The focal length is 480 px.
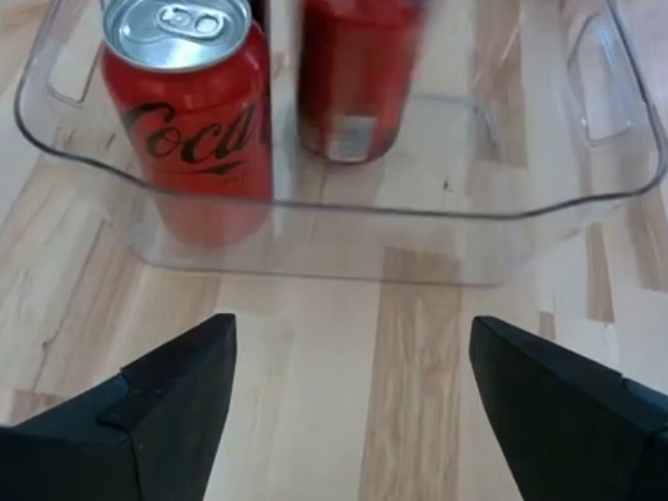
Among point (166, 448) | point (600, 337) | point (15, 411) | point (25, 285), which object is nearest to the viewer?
point (166, 448)

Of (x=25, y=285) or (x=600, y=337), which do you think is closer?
(x=25, y=285)

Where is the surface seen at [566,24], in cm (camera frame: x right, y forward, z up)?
(19.0, 40.1, 18.5)

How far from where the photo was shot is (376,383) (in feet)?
0.815

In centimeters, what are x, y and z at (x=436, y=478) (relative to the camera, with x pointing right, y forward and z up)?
(4.9, 23.1, -11.0)

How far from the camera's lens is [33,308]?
0.245m

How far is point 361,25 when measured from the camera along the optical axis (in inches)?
8.47

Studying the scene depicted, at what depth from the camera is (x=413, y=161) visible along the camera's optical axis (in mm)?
318

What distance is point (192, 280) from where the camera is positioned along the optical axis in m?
0.263

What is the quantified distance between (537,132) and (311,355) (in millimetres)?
226

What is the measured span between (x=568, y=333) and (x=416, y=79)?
0.203 m

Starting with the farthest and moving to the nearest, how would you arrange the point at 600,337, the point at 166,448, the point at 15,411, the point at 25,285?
1. the point at 600,337
2. the point at 25,285
3. the point at 15,411
4. the point at 166,448

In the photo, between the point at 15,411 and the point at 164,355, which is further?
the point at 15,411

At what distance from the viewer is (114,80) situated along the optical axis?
0.171m

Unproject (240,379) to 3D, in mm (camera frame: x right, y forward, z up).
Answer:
(-48, 241, -66)

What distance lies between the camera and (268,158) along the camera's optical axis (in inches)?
9.19

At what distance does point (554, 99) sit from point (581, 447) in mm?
344

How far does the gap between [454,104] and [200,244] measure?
0.695ft

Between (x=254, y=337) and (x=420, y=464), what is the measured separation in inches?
4.08

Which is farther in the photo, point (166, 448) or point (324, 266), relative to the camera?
point (324, 266)

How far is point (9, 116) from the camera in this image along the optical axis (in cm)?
30.0

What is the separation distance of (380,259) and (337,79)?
0.095m

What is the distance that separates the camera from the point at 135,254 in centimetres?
26.6
